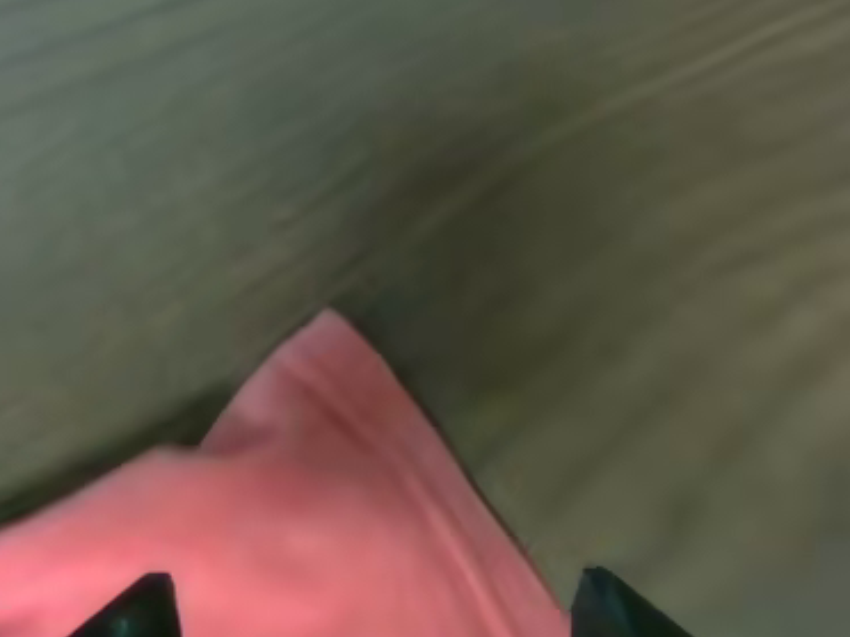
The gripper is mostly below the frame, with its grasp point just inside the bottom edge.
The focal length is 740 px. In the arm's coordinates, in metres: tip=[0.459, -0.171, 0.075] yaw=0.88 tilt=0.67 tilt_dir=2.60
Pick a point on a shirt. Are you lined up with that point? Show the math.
Shirt: at (321, 466)
Where the gripper would land, going straight down: (411, 587)
Gap right in the image ≈ -0.022 m
Gap up in the image ≈ 0.028 m
Image right, in the arm's axes = (cos(yaw), sin(yaw)) = (cos(0.88), sin(0.88)) = (0.637, 0.771)
Image up, in the arm's axes = (-sin(yaw), cos(yaw)) = (-0.771, 0.637)
Move = gap right * image right + gap up * image up = -0.022 * (0.637, 0.771) + 0.028 * (-0.771, 0.637) = (-0.036, 0.001) m
Target = tip + move = (0.459, -0.171) + (-0.036, 0.001) = (0.423, -0.170) m
Distance to move = sqrt((-0.036)^2 + 0.001^2) = 0.036 m
Lined up (within 0.02 m)? 0.036 >= 0.02, so no
